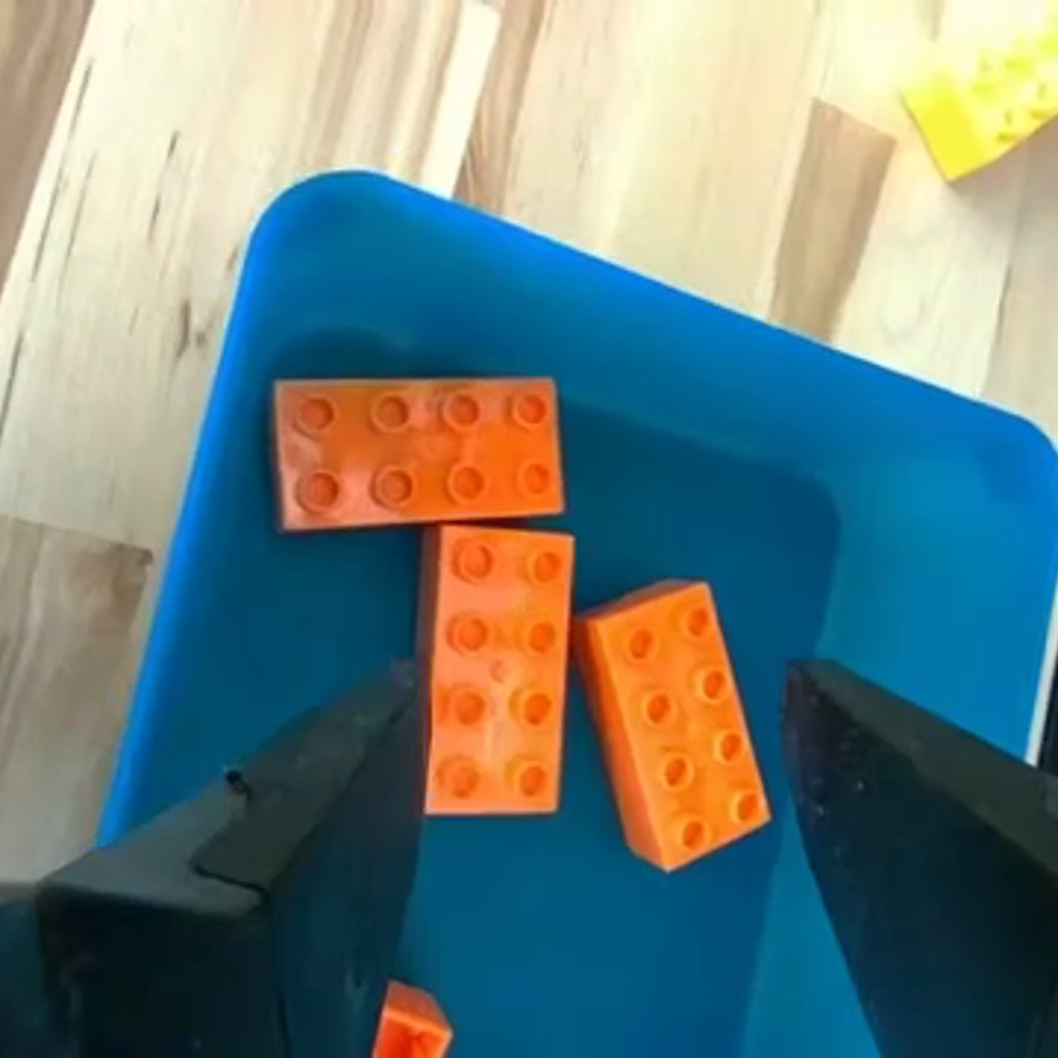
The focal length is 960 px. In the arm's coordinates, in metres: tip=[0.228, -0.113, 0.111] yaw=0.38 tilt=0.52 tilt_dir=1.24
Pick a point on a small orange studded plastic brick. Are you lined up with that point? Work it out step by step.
Small orange studded plastic brick: at (501, 571)
Where the gripper would land: (390, 637)
Offset right in the picture ≈ 0.020 m
Offset up in the picture ≈ 0.016 m
Picture right, in the arm's axes = (cos(yaw), sin(yaw)) = (cos(0.38), sin(0.38)) = (0.929, 0.371)
Picture up, in the arm's axes = (-sin(yaw), cos(yaw)) = (-0.371, 0.929)
Move = offset right * picture right + offset up * picture up = 0.020 * (0.929, 0.371) + 0.016 * (-0.371, 0.929) = (0.013, 0.022) m
Target = tip + move = (0.228, -0.113) + (0.013, 0.022) = (0.241, -0.091) m
Distance to move = sqrt(0.013^2 + 0.022^2) = 0.026 m
Lined up (within 0.02 m)? 0.026 >= 0.02, so no
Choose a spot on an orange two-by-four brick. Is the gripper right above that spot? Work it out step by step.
Orange two-by-four brick: at (401, 451)
Where the gripper would land: (390, 637)
Offset right in the picture ≈ -0.004 m
Offset up in the picture ≈ 0.042 m
Picture right, in the arm's axes = (cos(yaw), sin(yaw)) = (cos(0.38), sin(0.38)) = (0.929, 0.371)
Picture up, in the arm's axes = (-sin(yaw), cos(yaw)) = (-0.371, 0.929)
Move = offset right * picture right + offset up * picture up = -0.004 * (0.929, 0.371) + 0.042 * (-0.371, 0.929) = (-0.019, 0.038) m
Target = tip + move = (0.228, -0.113) + (-0.019, 0.038) = (0.209, -0.075) m
Distance to move = sqrt((-0.019)^2 + 0.038^2) = 0.042 m
Lined up (within 0.02 m)? 0.042 >= 0.02, so no
